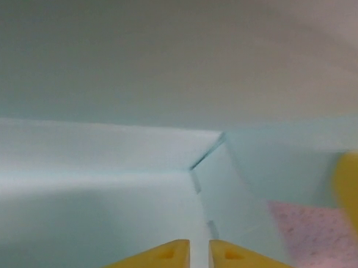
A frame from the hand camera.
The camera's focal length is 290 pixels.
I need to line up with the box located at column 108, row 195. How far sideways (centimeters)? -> left by 5.0 centimetres
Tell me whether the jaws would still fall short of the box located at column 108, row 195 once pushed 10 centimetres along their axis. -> no
